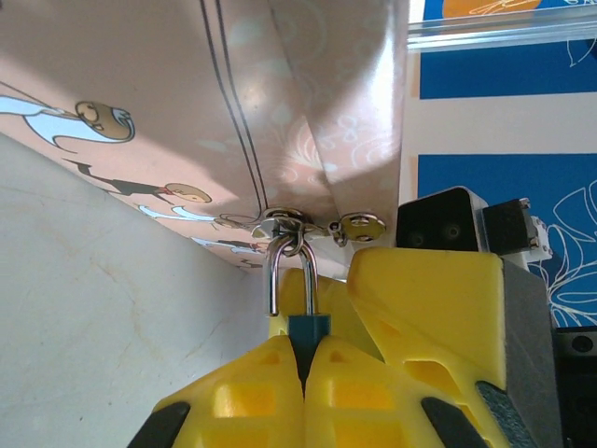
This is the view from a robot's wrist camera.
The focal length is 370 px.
tool-frame up/down offset to the padlock located at (307, 327) (cm; count down as positive): -1.0
camera depth of the padlock located at (307, 327) (cm): 9.0
